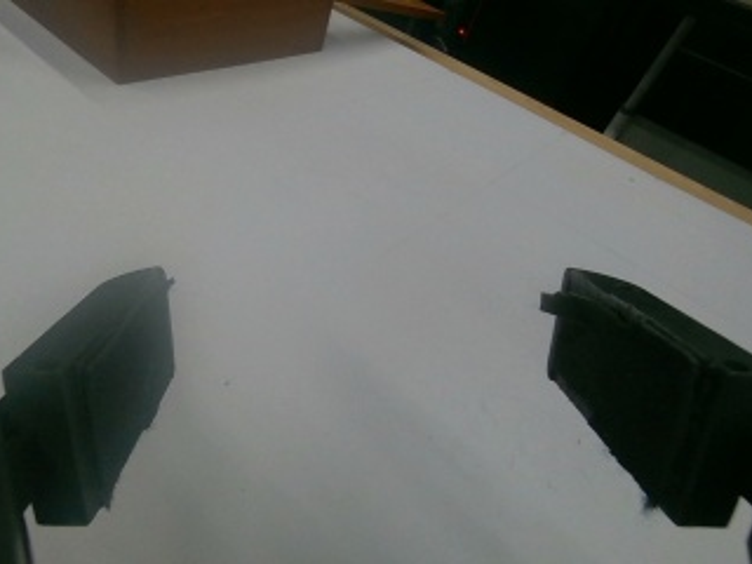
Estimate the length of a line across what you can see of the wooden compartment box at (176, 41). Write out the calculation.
True size ≈ 19.5 cm
Opposite edges: (64, 41), (323, 41)
Size in pixels = 323 − 64 = 259 px
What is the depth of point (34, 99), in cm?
27.9
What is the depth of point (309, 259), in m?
0.238
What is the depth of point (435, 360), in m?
0.211
